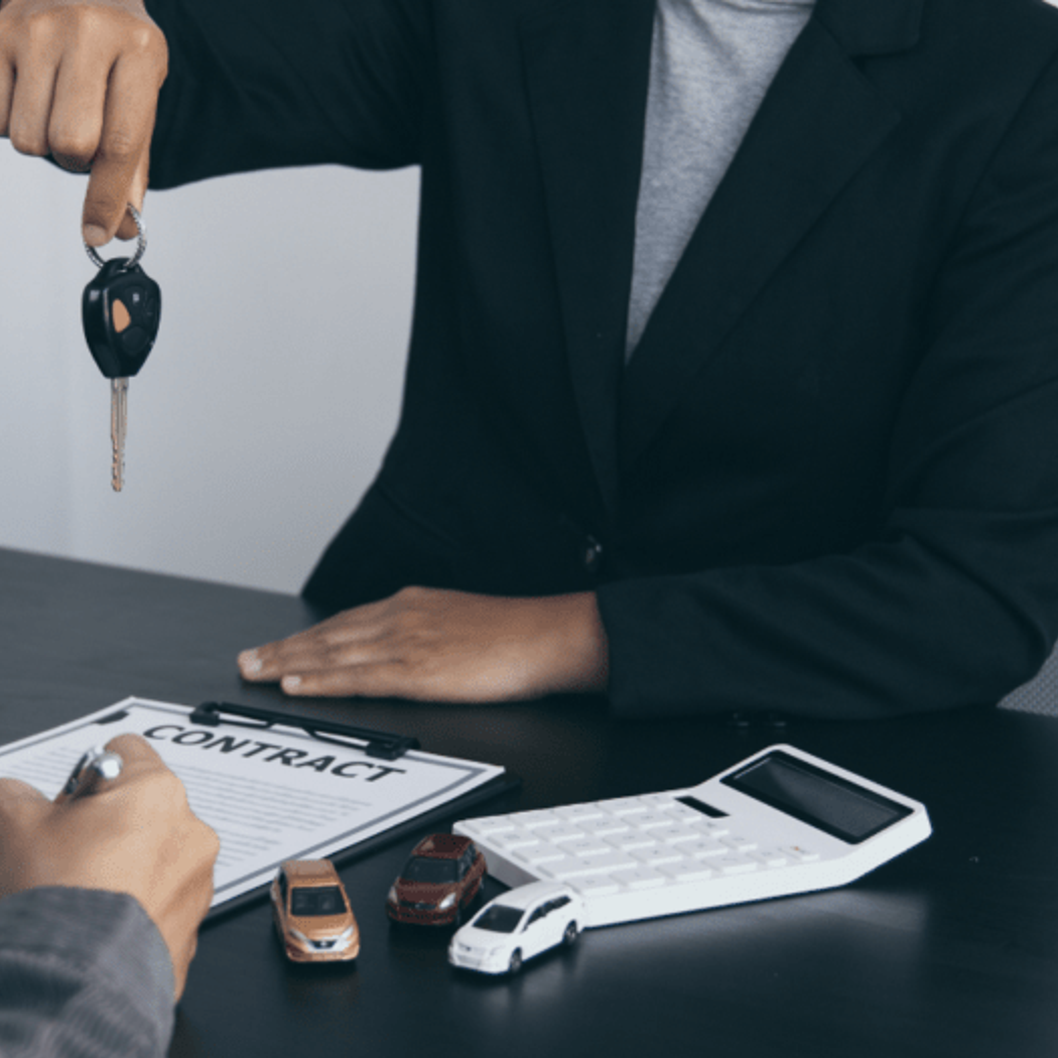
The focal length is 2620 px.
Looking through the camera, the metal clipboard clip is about 1095 millimeters away.
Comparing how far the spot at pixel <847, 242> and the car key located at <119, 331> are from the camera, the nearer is the car key located at <119, 331>.
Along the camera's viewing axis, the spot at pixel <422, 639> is 1182 millimeters out.
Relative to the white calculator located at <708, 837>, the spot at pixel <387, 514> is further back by 479 millimeters.
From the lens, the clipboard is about 1063 millimeters away.
